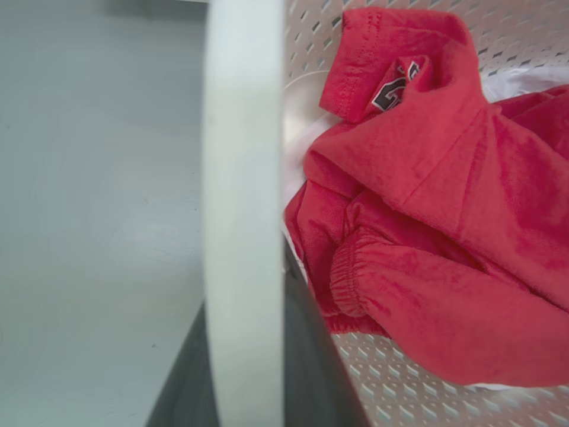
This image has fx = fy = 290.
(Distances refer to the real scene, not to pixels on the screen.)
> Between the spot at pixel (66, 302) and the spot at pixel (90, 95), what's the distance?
14.3 cm
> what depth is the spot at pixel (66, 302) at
17.4 cm
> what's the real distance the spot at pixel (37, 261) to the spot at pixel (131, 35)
16.8 cm
